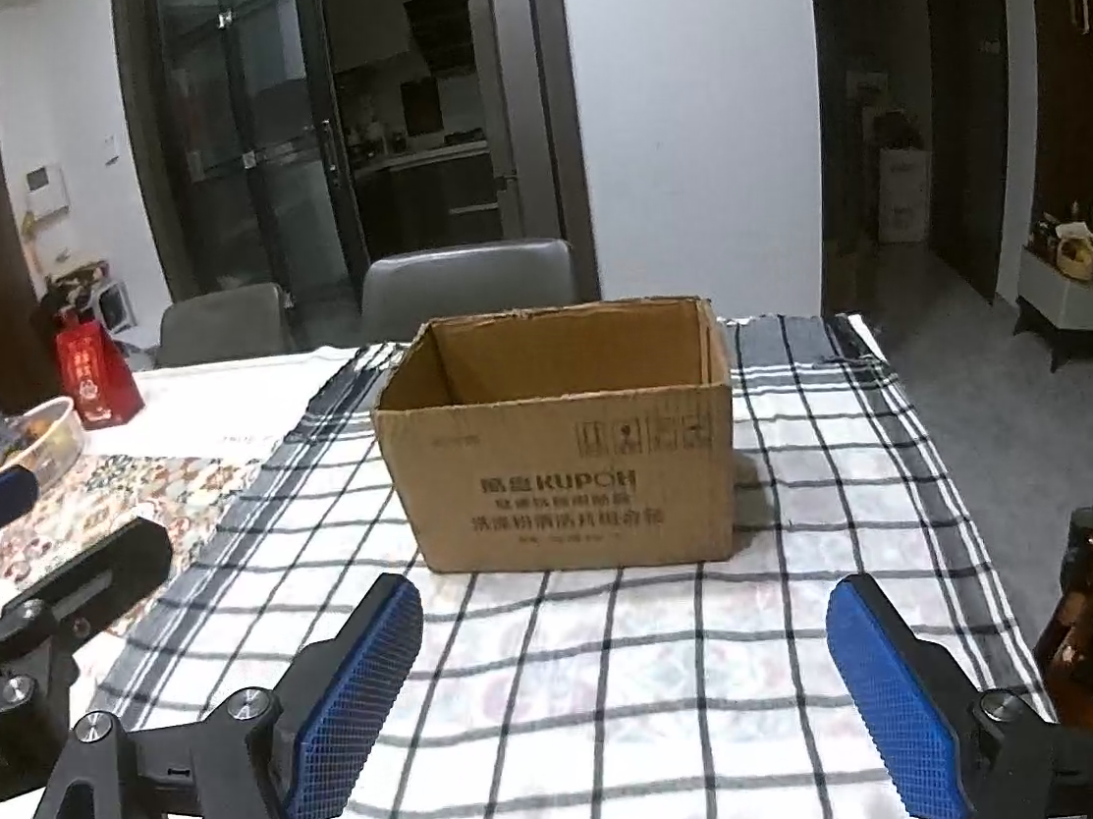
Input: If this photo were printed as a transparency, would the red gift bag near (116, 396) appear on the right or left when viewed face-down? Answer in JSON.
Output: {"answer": "right"}
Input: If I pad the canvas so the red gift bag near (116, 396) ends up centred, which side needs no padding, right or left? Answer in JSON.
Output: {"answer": "right"}
